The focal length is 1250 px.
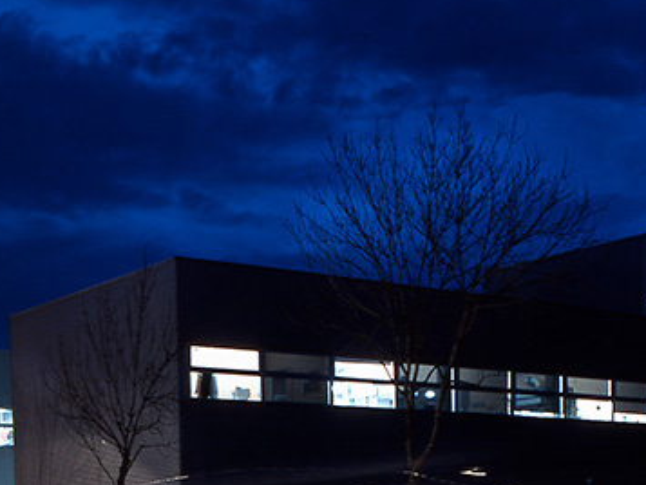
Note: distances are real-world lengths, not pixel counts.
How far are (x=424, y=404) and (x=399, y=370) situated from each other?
902 centimetres

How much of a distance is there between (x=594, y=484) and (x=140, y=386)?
562 inches

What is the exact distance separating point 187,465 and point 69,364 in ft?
24.5

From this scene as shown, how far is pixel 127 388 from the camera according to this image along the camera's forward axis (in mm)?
38485

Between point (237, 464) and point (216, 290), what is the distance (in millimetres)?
5317

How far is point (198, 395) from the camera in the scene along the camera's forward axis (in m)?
37.2

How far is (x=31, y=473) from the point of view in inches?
1784

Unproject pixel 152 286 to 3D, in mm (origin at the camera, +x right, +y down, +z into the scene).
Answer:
(-5217, 1381, 38376)

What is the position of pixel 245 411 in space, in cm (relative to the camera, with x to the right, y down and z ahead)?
(-237, 515, 3769)

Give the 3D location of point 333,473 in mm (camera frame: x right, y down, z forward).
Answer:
(336, 7156, 38270)

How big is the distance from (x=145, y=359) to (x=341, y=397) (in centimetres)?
629

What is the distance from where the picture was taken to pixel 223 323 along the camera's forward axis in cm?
3795

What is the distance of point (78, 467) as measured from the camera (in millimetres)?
41866

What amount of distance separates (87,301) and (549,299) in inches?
654

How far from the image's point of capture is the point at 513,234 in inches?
1180

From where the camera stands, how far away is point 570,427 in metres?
44.1

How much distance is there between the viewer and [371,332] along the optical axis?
1441 inches

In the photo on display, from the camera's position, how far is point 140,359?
38320mm
